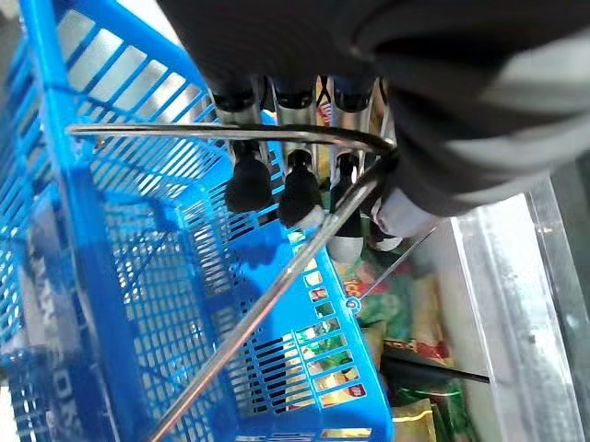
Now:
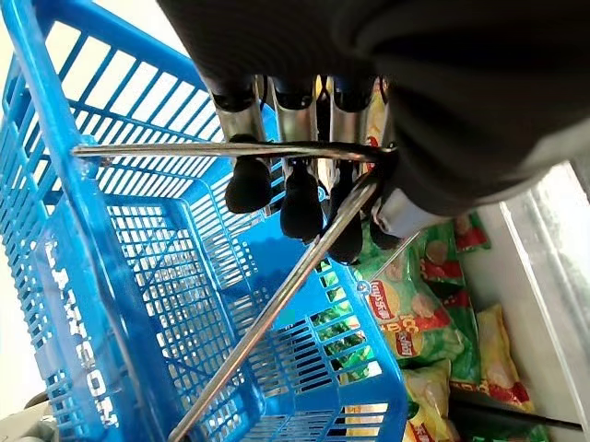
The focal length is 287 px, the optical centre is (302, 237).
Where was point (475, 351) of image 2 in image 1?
[408, 313]
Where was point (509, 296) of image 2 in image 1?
[442, 265]
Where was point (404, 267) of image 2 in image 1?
hidden
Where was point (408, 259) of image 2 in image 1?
hidden
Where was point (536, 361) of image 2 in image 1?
[459, 323]
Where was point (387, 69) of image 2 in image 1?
on the gripper
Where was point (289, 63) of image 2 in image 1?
on the gripper
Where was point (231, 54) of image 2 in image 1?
on the gripper
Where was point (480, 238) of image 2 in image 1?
hidden
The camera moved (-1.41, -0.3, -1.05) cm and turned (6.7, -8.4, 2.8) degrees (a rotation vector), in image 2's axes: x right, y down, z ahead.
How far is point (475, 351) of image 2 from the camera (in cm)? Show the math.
In image 1: (408, 313)
Lens distortion: small
Without the rotation = (408, 313) rotated by (-6.7, 8.4, -2.8) degrees = (469, 350)
Parallax in x = 469 - 475 = -6 px, too small to triangulate
Estimated depth: about 50.1 cm
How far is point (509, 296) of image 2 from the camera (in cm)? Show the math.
In image 1: (442, 265)
Lens distortion: small
Without the rotation = (442, 265) rotated by (-6.7, 8.4, -2.8) degrees = (504, 295)
Parallax in x = 504 - 509 = -5 px, too small to triangulate
Estimated depth: about 49.5 cm
